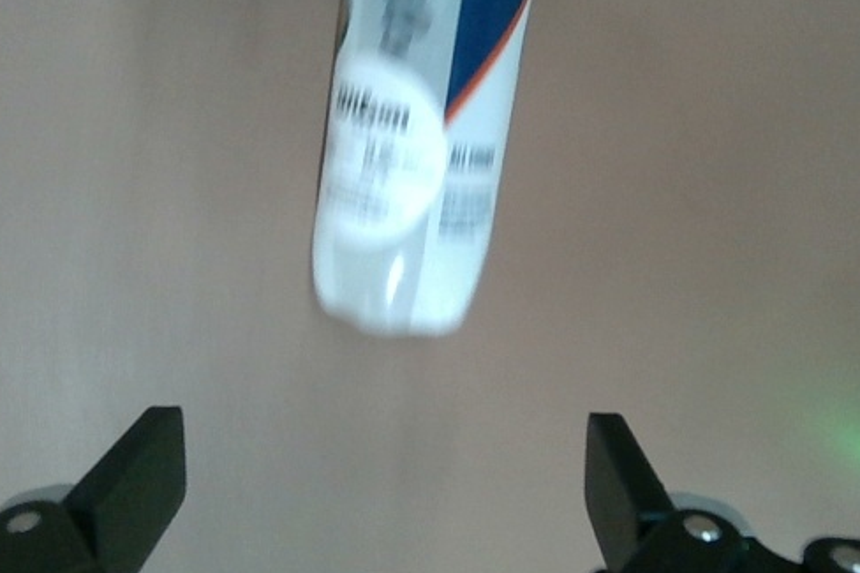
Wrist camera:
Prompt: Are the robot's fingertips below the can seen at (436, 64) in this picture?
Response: yes

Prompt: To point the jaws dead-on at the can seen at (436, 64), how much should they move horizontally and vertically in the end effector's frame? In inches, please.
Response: right by 0.5 inches, up by 4.0 inches

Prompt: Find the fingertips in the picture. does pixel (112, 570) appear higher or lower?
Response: lower

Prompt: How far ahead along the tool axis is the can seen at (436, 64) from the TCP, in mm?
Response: about 92 millimeters

